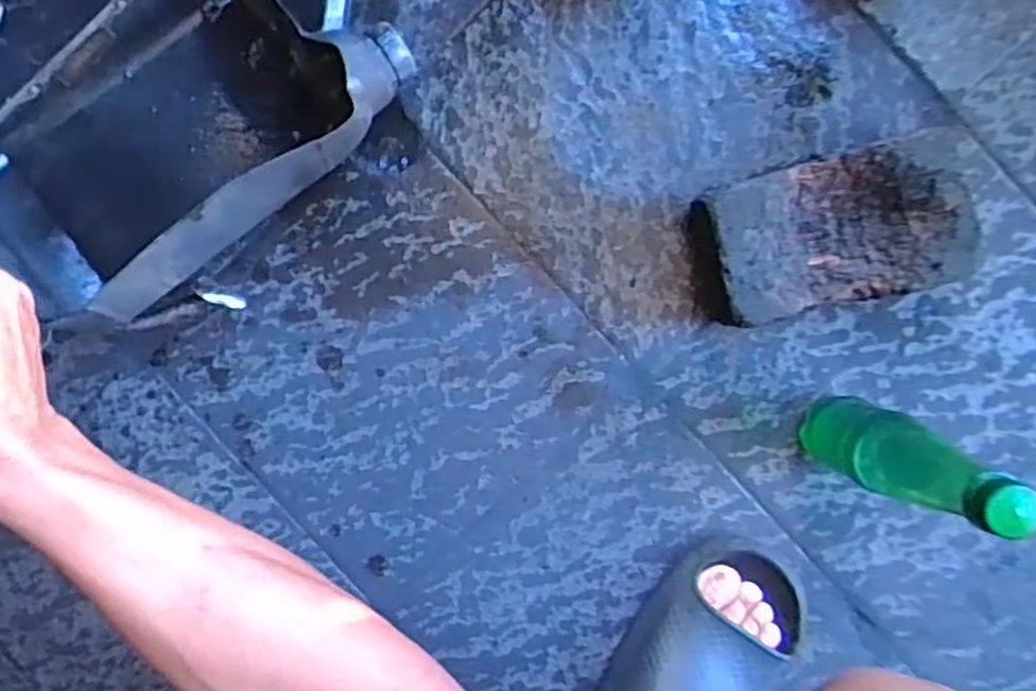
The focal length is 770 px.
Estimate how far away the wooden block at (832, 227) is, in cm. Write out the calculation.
Edge pixels: (716, 264), (968, 199)
Actual size ≈ 19.0 cm
Size in the image = sqrt((968 - 716)^2 + (264 - 199)^2) = 260 px
Distance = focal length * actual size / size in the image = 770 * 19.0 / 260 = 56.3 cm
